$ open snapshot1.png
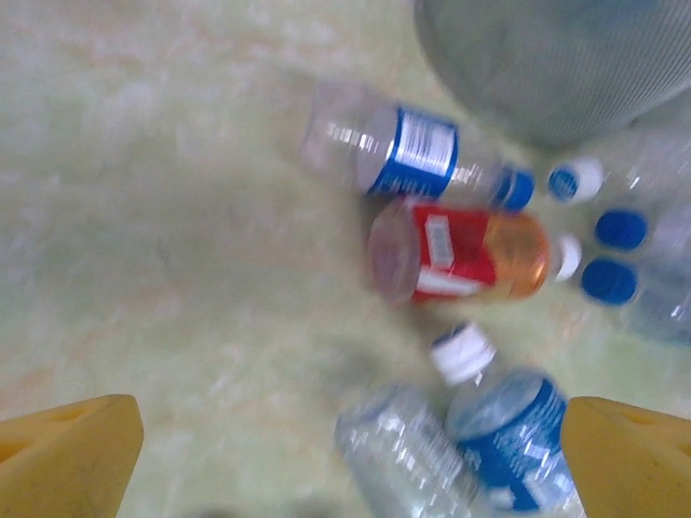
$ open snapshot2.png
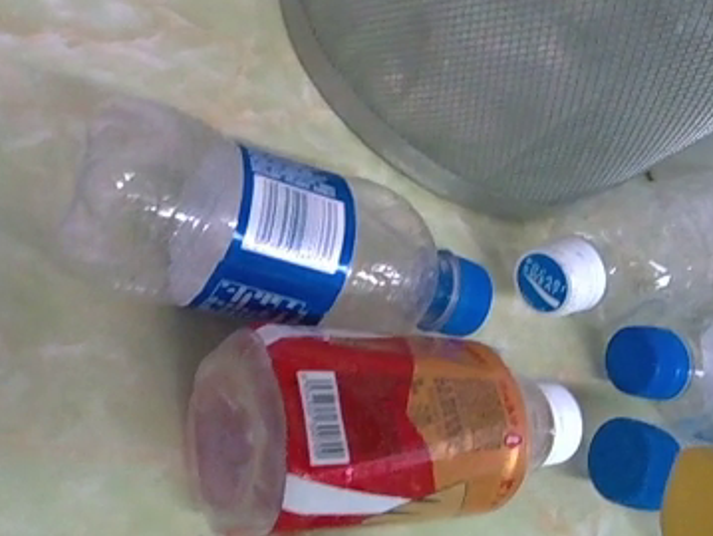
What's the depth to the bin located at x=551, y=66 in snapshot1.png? It's roughly 27.7 cm from the lens.
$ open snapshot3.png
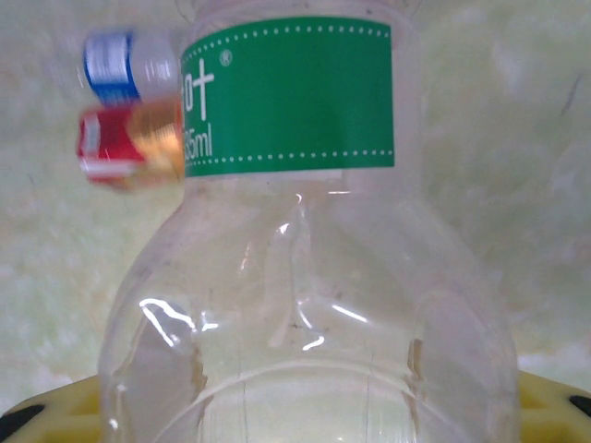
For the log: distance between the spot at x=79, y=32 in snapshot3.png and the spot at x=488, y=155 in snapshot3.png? About 39.4 cm, straight-line.
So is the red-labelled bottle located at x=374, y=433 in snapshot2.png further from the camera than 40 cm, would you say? no
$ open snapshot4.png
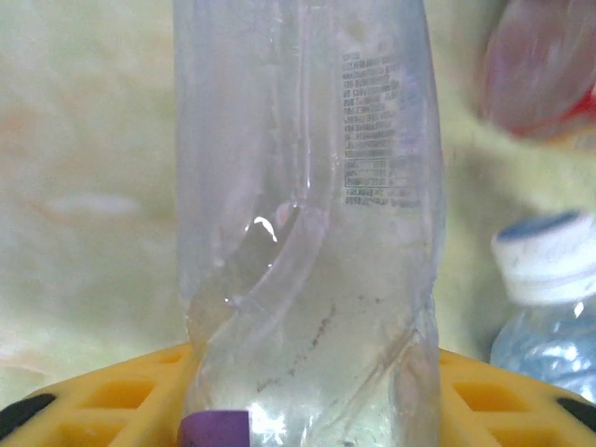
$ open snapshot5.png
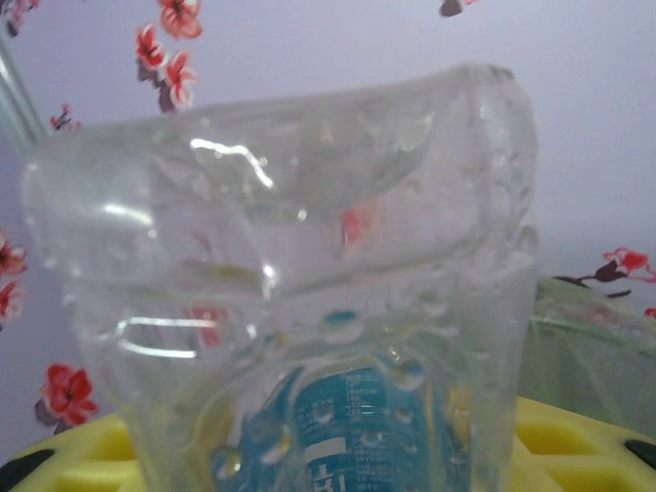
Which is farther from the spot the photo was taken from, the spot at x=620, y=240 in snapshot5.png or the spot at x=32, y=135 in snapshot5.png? the spot at x=32, y=135 in snapshot5.png
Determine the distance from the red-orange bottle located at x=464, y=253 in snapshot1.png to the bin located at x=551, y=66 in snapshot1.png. Just about 15.3 cm.
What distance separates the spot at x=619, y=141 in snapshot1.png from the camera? Somewhere near 30.9 cm.
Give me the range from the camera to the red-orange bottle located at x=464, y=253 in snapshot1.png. That's 22.3 cm.
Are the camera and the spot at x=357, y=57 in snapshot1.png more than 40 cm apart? no
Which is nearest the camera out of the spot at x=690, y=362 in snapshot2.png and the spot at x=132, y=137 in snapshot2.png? Going with the spot at x=132, y=137 in snapshot2.png.
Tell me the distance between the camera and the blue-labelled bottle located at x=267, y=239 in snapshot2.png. 23.4 cm, roughly.
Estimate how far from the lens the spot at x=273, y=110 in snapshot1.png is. I'd say 28.1 cm.
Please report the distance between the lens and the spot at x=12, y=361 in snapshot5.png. Approximately 56.8 cm.
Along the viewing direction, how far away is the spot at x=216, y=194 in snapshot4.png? Roughly 13.9 cm from the viewpoint.
